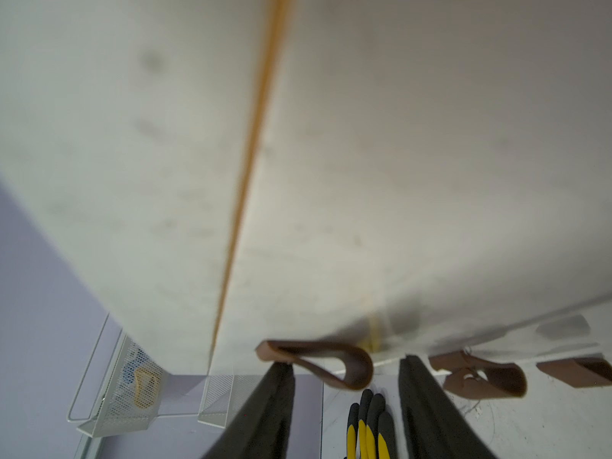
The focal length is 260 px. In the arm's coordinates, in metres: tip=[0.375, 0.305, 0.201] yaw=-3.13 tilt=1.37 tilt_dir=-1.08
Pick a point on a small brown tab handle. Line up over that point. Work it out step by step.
Small brown tab handle: pixel (273, 351)
Going straight down, the gripper lands at: (361, 372)
Gap right in the picture ≈ 0.000 m
Gap up in the picture ≈ 0.004 m
Picture right, in the arm's axes = (cos(yaw), sin(yaw)) = (cos(-3.13), sin(-3.13)) = (-1.000, -0.012)
Picture up, in the arm's axes = (-sin(yaw), cos(yaw)) = (0.012, -1.000)
Move = gap right × picture right + gap up × picture up = 0.000 × (-1.000, -0.012) + 0.004 × (0.012, -1.000) = (0.000, -0.004) m
Target = tip + move = (0.375, 0.305) + (0.000, -0.004) = (0.375, 0.301) m
Distance to move = √(0.000² + (-0.004)²) = 0.004 m
Already lined up (within 0.02 m)? 0.004 < 0.02, so yes
